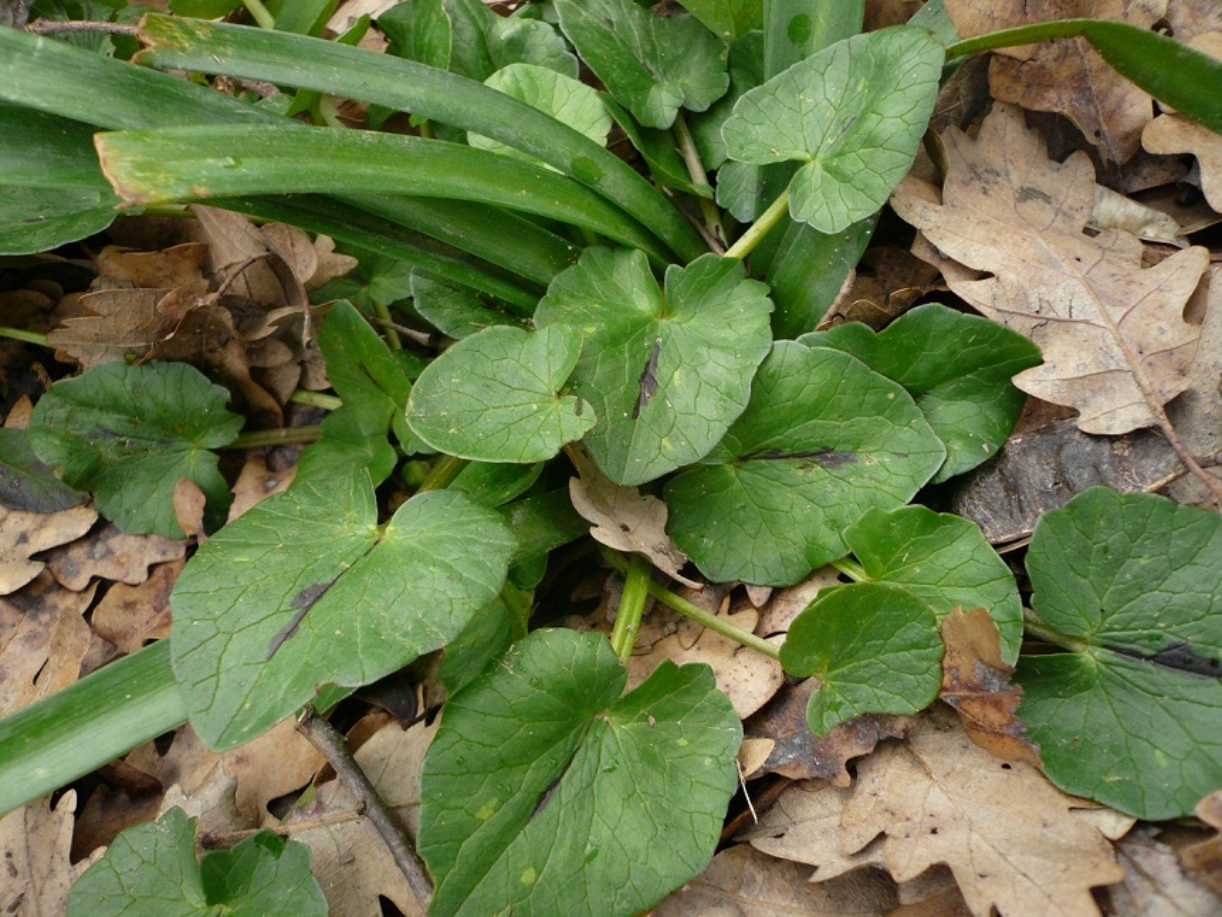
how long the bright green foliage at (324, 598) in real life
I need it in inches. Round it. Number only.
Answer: 2
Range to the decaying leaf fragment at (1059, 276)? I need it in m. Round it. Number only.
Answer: 0.19
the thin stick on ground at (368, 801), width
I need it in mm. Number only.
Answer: 3
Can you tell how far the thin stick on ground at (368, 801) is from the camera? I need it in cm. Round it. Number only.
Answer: 19
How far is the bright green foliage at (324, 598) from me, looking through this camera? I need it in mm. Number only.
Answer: 173
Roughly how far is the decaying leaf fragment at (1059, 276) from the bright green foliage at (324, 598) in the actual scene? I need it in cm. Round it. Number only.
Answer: 14
